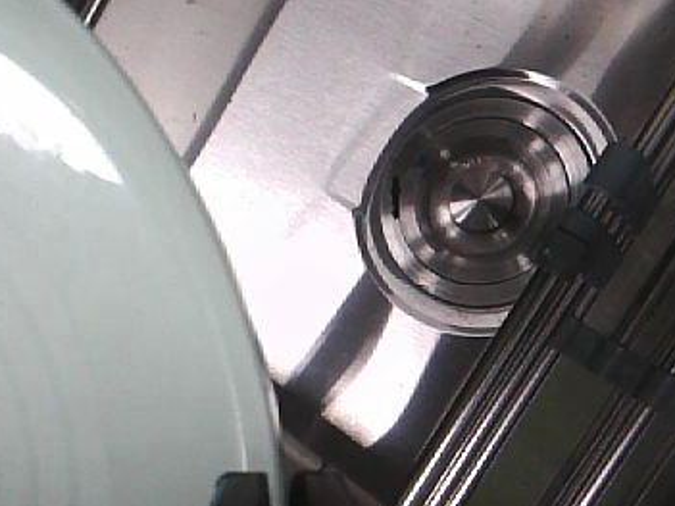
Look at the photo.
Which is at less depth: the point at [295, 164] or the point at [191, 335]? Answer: The point at [191, 335].
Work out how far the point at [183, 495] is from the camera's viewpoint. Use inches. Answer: About 5.2 in.
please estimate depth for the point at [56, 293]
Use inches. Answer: About 5.6 in.
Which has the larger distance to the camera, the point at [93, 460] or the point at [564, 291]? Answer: The point at [564, 291].
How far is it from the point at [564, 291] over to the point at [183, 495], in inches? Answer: About 6.9 in.
